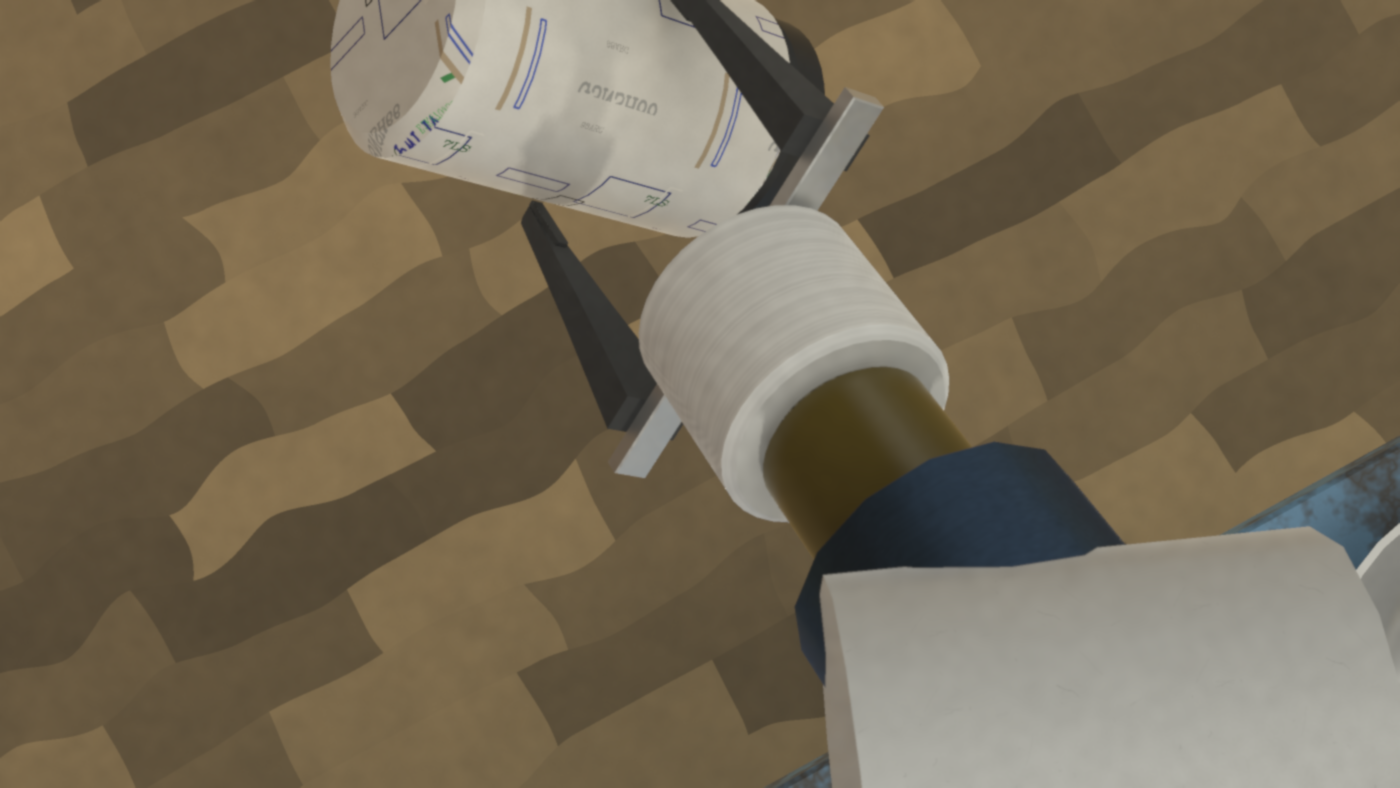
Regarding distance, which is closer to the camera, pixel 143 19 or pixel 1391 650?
pixel 1391 650

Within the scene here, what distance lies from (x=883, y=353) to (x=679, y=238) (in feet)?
3.182

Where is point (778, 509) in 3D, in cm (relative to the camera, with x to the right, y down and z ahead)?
(2.1, 3.0, 54.7)

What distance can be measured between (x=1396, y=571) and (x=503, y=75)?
16.08 inches

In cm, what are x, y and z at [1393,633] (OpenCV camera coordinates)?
(26.6, 9.2, 79.8)

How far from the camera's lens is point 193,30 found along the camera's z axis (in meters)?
1.501

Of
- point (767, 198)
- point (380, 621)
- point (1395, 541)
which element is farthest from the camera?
point (380, 621)

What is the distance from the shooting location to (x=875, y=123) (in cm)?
149.7

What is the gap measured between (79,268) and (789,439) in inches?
42.40

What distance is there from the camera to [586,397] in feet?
4.840

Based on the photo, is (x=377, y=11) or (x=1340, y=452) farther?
(x=1340, y=452)

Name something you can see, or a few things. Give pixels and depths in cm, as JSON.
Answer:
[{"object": "jar", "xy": [566, 103], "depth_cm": 60.6}]

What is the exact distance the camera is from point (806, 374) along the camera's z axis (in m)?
0.517

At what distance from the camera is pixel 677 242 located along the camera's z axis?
1.487m

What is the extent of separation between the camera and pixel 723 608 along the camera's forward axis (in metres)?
1.460

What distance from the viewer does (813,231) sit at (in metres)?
0.549

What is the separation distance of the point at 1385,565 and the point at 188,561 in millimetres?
919

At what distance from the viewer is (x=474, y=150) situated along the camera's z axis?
1.989ft
